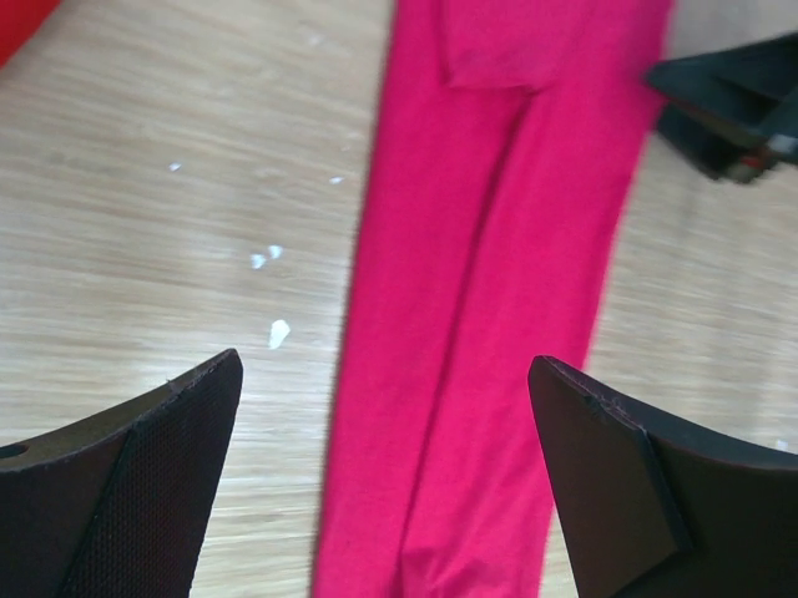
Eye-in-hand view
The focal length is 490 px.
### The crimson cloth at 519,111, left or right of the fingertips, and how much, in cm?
Around 8.2 centimetres right.

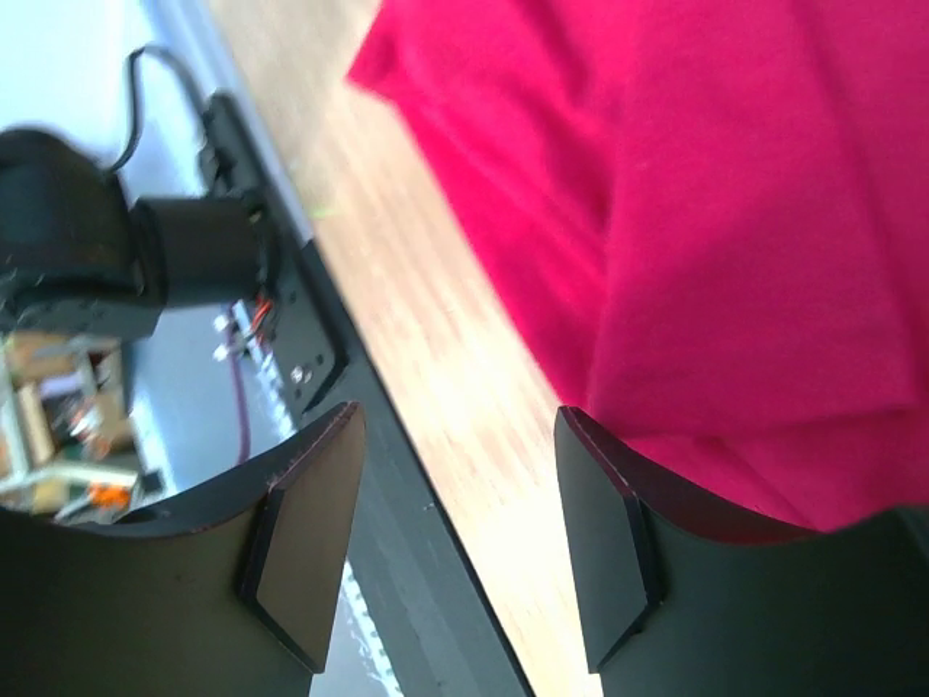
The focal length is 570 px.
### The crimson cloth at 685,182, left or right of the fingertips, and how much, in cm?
Around 5.5 centimetres right.

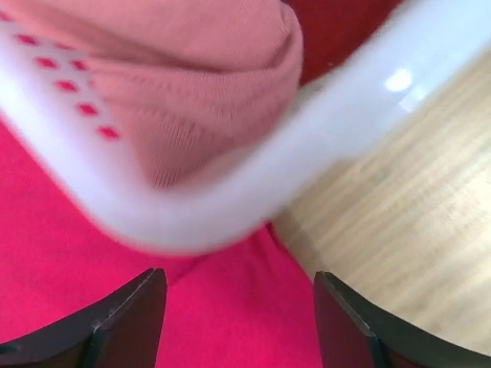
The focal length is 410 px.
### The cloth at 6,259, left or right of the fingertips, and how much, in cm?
Around 15.1 centimetres left.

